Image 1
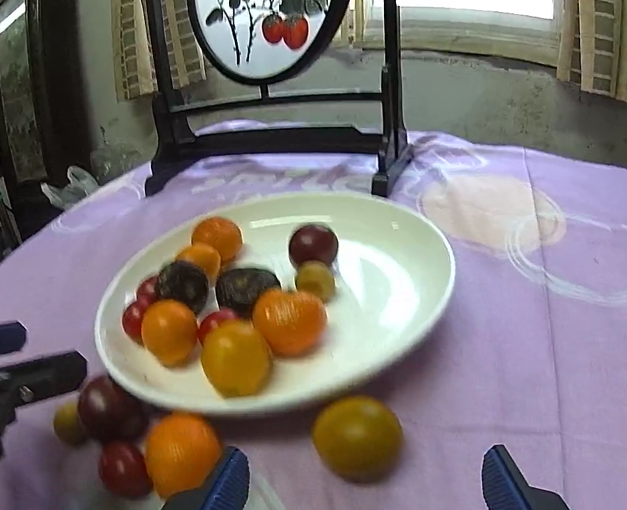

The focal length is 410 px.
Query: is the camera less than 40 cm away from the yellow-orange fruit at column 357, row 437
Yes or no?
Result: Yes.
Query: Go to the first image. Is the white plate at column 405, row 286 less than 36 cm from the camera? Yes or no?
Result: Yes.
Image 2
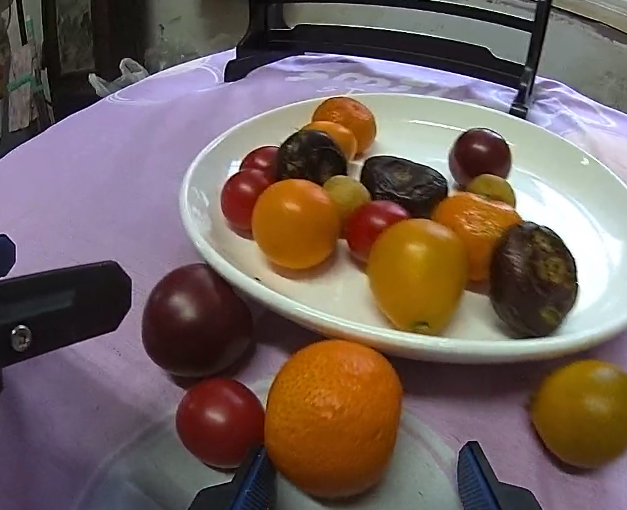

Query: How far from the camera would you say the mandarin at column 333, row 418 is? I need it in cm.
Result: 9.6 cm or so.
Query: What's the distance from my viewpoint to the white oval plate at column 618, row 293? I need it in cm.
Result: That's 14.6 cm.
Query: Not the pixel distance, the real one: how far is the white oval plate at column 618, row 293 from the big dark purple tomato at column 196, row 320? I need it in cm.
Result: I get 17.4 cm.
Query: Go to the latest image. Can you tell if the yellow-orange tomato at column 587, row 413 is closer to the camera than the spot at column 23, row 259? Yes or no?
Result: Yes.
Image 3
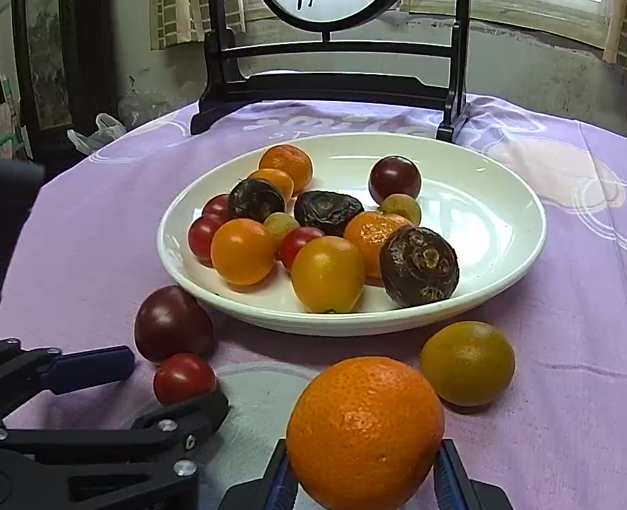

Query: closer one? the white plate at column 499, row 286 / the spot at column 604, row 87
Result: The white plate at column 499, row 286, I think.
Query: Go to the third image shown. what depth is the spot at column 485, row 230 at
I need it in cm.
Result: Approximately 26.5 cm.
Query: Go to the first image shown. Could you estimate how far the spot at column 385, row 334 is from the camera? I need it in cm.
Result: About 24.3 cm from the camera.
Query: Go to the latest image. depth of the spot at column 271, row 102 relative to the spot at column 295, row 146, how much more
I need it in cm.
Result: Just about 24.6 cm.
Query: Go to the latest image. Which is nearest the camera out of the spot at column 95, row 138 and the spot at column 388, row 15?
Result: The spot at column 388, row 15, by the look of it.
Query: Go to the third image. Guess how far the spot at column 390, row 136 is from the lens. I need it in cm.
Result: Estimated at 36.3 cm.
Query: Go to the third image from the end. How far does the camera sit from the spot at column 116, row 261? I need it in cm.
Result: It's roughly 39.4 cm from the lens.
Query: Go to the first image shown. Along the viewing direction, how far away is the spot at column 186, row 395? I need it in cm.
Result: 22.1 cm, roughly.
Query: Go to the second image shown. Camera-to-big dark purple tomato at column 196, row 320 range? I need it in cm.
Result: The depth is 13.2 cm.
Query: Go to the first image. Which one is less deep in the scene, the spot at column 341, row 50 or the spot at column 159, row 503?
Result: The spot at column 159, row 503.
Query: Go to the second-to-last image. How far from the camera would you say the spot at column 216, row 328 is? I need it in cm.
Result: It's roughly 13.3 cm from the lens.
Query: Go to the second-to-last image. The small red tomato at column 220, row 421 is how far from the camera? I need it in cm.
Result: The small red tomato at column 220, row 421 sits about 11.2 cm away.
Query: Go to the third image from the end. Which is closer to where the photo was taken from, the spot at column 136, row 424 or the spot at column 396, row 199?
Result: The spot at column 136, row 424 is nearer.
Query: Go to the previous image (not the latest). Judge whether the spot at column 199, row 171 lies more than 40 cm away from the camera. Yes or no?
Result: No.
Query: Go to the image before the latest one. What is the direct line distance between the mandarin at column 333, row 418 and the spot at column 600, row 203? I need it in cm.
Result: Roughly 21.7 cm.
